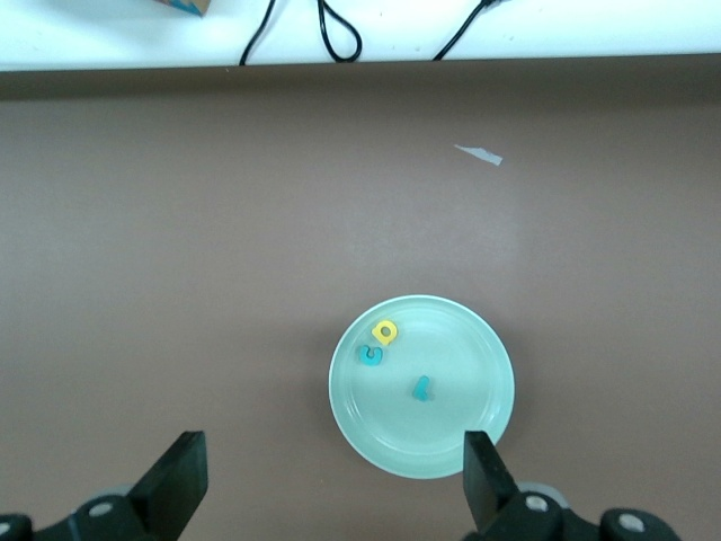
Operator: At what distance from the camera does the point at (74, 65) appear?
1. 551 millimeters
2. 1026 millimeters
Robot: 1
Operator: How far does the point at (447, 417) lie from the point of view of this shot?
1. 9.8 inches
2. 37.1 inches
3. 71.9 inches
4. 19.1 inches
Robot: 4
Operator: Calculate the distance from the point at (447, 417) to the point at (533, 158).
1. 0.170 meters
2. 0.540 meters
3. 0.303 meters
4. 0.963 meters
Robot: 3
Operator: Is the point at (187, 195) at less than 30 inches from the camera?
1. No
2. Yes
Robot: 2
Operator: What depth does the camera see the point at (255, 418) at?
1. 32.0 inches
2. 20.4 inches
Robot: 2
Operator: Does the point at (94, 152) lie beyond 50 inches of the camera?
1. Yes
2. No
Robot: 2
